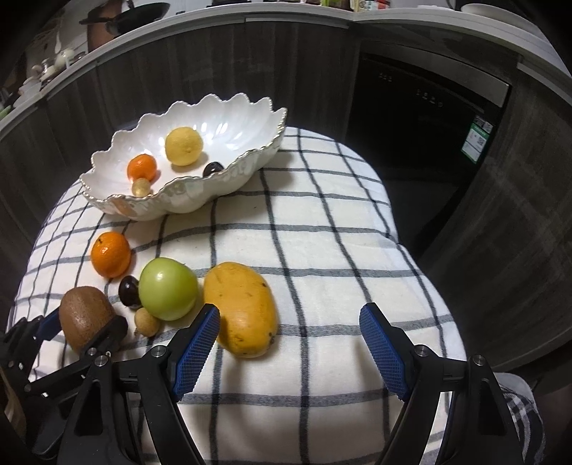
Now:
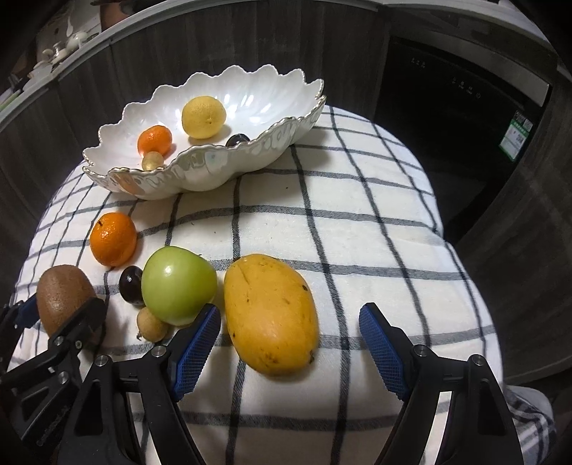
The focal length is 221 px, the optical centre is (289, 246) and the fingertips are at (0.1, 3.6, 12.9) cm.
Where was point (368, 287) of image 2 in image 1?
[322, 286]
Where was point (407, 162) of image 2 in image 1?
[365, 177]
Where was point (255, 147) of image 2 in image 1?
[225, 176]
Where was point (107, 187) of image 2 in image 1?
[103, 209]
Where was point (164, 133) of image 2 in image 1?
[150, 161]
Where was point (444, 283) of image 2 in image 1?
[395, 279]
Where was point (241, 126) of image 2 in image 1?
[218, 151]
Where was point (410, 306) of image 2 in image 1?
[361, 300]
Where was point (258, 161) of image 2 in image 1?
[230, 186]
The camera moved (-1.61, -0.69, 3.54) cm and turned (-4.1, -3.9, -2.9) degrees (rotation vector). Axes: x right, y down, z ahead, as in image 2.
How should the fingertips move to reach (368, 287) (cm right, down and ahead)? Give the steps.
In image 1: (322, 286)
Lens distortion: too large to triangulate
Depth ~ 14.5 cm
Right of the camera ~ 5.5 cm
Down from the camera ~ 2.8 cm
Offset = (right, down, depth) - fingertips = (5.5, 2.8, 14.5) - (0.1, 3.6, 12.9) = (5.4, -0.8, 1.6) cm
Between the fingers? no
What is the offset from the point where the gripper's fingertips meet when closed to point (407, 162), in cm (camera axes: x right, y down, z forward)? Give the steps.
In image 1: (365, 177)
Lens distortion: too large to triangulate
Depth ~ 23.0 cm
Right of the camera ~ 14.5 cm
Down from the camera ~ -10.3 cm
Offset = (right, down, depth) - fingertips = (14.5, -10.3, 23.0) - (0.1, 3.6, 12.9) = (14.4, -13.9, 10.1) cm
Between the fingers? no
